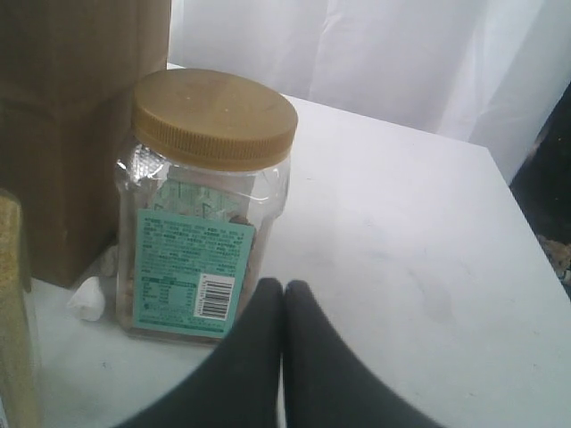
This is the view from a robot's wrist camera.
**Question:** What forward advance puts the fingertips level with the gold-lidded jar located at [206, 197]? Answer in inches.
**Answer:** 4.6 inches from the fingertips.

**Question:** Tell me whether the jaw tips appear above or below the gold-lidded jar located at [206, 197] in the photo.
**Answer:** The jaw tips appear below the gold-lidded jar located at [206, 197] in the photo.

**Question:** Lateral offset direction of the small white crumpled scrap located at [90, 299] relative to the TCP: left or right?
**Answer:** Hmm, left.

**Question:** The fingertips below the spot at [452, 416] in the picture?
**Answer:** No.

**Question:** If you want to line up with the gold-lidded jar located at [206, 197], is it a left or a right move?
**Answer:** The gold-lidded jar located at [206, 197]? left.

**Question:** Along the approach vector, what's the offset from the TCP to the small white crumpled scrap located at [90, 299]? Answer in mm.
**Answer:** About 149 millimetres along the axis.

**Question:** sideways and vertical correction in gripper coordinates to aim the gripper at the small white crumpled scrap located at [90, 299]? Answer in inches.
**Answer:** You'd move 4.9 inches left and 3.7 inches down.

